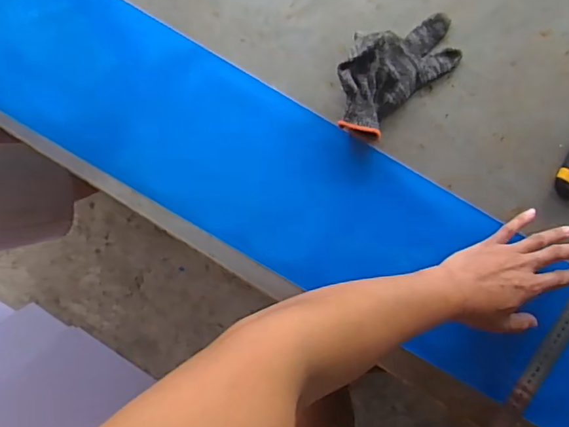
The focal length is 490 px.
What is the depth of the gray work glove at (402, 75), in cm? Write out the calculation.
Opposite edges: (338, 122), (450, 20)
Real size ≈ 17.9 cm
Apparent size = sqrt((450 - 338)^2 + (122 - 20)^2) = 151 px
Distance from the camera = focal length * real size / apparent size = 490 * 17.9 / 151 = 58.1 cm
